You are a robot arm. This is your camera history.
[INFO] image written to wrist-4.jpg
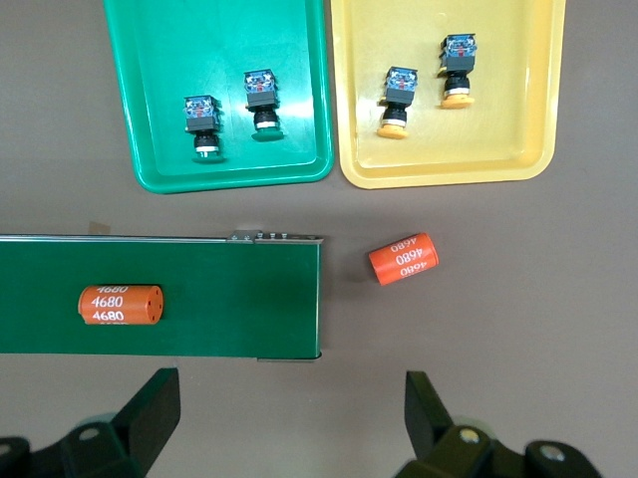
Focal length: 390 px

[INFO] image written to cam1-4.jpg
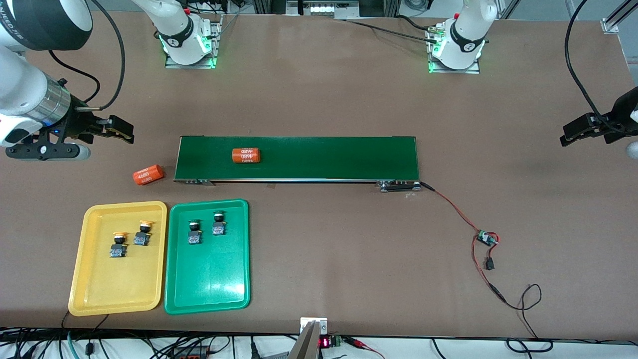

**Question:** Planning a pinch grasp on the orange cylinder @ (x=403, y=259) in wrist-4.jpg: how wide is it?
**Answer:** roughly 0.046 m

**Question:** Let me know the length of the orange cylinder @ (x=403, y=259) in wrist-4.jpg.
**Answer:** roughly 0.083 m

